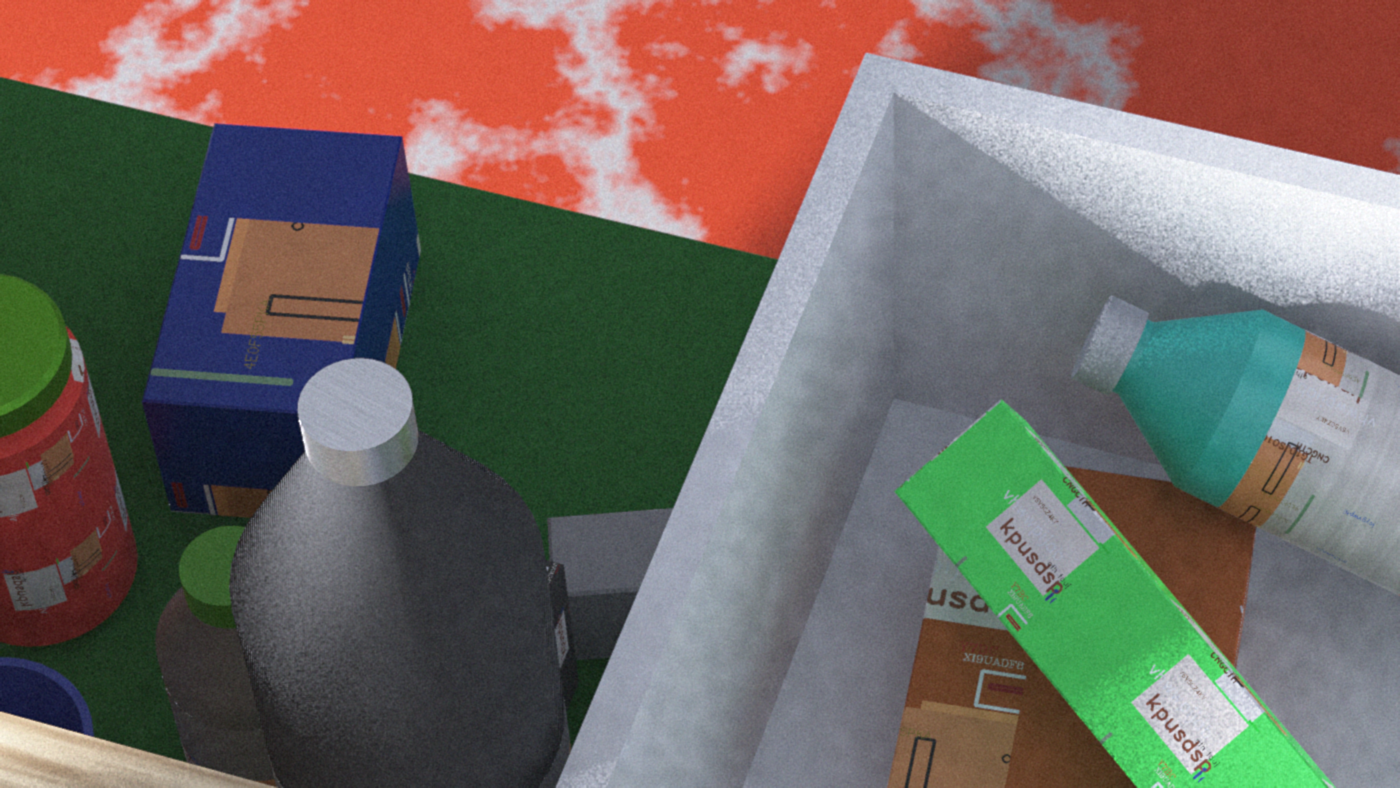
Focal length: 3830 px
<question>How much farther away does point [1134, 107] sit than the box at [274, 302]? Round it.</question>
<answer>1.0 m</answer>
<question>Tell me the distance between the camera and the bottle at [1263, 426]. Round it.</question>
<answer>1.2 m</answer>
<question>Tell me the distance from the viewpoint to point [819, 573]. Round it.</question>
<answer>1.3 m</answer>
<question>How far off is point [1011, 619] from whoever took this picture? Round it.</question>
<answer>1.2 m</answer>
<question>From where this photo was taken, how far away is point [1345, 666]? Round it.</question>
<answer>1.3 m</answer>
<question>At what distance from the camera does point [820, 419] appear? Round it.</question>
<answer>1.3 m</answer>
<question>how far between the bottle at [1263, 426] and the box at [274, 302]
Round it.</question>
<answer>0.4 m</answer>
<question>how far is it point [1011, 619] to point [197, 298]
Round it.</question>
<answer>0.3 m</answer>
